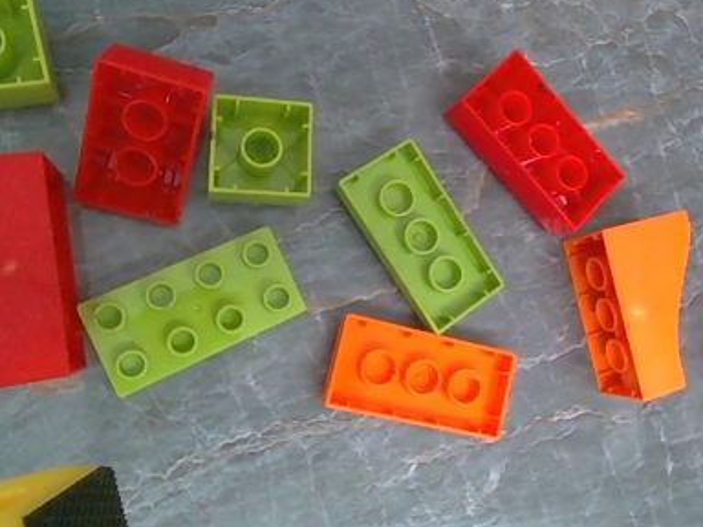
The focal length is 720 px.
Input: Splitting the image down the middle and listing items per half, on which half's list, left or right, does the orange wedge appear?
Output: right
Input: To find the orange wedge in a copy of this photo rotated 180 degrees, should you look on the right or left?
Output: left
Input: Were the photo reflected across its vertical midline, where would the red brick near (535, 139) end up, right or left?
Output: left
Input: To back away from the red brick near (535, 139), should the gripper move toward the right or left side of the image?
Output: left
